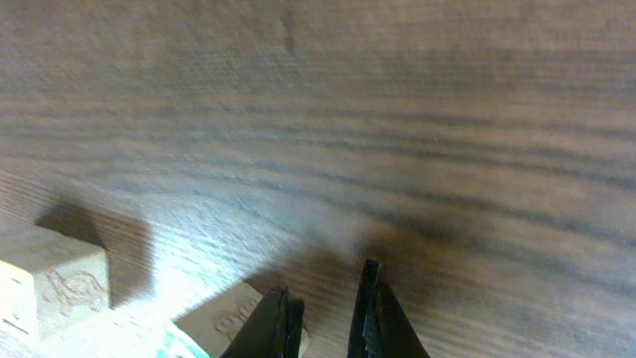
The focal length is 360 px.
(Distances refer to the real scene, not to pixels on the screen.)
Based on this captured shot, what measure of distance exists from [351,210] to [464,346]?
0.044 metres

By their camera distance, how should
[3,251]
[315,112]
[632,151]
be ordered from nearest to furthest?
[632,151] < [315,112] < [3,251]

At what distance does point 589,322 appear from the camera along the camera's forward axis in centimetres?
8.1

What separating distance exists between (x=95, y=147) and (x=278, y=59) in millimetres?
94

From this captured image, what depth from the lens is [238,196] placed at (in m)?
0.117

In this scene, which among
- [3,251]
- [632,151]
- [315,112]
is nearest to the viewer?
[632,151]

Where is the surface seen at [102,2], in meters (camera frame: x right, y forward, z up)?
(-0.082, 0.132, 0.067)

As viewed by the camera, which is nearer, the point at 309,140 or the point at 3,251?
the point at 309,140

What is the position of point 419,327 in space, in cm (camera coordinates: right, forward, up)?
(2.7, 9.7, -4.0)

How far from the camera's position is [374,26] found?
92mm

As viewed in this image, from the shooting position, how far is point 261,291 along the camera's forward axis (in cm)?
11.9

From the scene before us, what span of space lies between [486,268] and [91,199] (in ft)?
0.501

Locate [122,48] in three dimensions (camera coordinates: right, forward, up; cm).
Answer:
(-7.3, 13.1, 4.9)

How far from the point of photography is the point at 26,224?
178mm

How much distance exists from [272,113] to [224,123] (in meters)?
0.019

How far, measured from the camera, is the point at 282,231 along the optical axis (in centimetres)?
11.2

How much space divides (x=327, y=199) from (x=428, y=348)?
4.8 cm

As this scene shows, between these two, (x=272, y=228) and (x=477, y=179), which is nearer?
(x=477, y=179)

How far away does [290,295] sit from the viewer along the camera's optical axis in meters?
0.114

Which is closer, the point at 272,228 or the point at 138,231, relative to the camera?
the point at 272,228

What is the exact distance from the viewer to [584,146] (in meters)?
0.077

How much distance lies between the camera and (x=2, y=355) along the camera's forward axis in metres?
0.209
